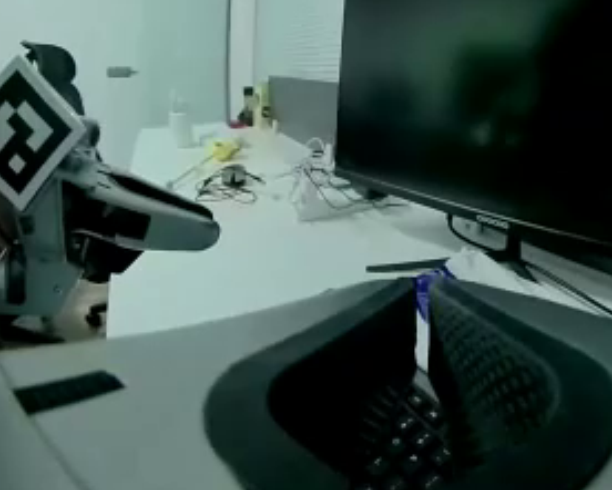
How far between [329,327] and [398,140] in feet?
1.401

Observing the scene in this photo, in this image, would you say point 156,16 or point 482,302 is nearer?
point 482,302

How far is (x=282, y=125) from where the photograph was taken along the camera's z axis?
4.609 ft

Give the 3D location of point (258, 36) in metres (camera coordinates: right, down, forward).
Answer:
(-0.333, -1.109, 1.680)

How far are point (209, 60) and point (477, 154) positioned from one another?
9.474 feet

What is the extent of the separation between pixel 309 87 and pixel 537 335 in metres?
1.164

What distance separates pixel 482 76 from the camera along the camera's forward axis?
318mm

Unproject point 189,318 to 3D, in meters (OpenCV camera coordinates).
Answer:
(-0.146, 0.094, 0.460)

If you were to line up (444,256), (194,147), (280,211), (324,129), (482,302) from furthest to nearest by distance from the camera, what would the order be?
(194,147) → (324,129) → (280,211) → (444,256) → (482,302)

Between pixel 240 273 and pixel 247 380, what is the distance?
480mm

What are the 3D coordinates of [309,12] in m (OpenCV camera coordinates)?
(-0.041, -0.858, 1.092)

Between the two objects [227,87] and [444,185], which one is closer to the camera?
[444,185]

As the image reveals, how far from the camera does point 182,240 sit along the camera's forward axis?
0.874 feet

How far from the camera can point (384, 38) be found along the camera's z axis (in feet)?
1.374

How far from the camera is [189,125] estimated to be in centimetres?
127.1

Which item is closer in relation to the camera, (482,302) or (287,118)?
(482,302)

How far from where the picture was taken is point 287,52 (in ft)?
4.422

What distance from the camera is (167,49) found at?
2515mm

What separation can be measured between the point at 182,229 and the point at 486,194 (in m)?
0.329

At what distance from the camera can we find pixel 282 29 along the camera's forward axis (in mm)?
1351

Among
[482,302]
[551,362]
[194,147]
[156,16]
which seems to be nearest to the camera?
[551,362]

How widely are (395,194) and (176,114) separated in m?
1.043

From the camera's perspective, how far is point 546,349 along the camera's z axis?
0.215ft
